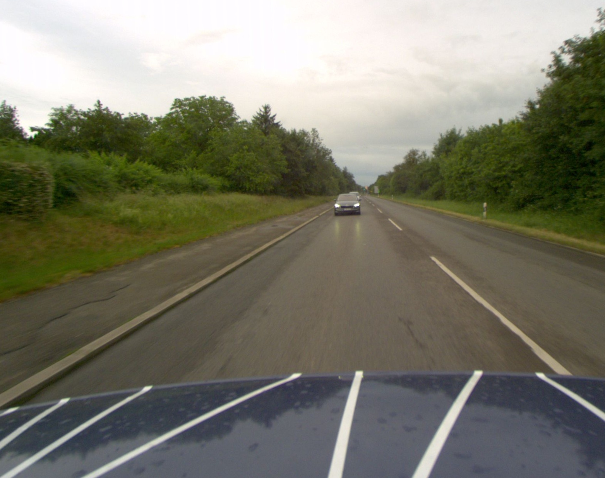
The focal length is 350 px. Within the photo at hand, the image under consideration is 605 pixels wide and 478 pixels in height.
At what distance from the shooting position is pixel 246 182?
31.5 meters

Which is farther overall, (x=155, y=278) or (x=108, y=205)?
(x=108, y=205)

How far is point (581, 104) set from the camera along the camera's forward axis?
9580 millimetres

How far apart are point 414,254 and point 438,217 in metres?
14.5

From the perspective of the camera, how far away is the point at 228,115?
47.7m

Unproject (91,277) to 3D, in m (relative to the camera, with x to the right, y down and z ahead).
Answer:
(-3.73, 0.63, 7.32)

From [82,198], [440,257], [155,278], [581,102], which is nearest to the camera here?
[155,278]

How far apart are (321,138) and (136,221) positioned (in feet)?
199

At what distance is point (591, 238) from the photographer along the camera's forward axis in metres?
11.5

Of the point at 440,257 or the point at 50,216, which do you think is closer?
the point at 440,257

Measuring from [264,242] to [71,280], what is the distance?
18.3 feet

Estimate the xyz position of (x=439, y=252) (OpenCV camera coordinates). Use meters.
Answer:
(3.85, 0.38, 9.38)

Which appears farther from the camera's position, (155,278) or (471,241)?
(471,241)

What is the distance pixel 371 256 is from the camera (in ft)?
29.5

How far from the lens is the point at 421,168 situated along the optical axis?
5633 centimetres

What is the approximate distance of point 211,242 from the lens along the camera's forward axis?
11684 millimetres

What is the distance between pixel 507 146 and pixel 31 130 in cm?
3457

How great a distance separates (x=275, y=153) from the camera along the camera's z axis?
3683cm

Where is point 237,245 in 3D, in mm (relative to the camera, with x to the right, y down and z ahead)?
(-1847, 133, 11416)

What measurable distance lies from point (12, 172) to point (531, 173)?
2159 cm

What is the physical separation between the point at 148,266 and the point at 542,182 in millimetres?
18027

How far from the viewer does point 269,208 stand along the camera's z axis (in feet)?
92.7

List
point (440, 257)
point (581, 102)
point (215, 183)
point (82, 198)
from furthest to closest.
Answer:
point (215, 183) → point (82, 198) → point (581, 102) → point (440, 257)
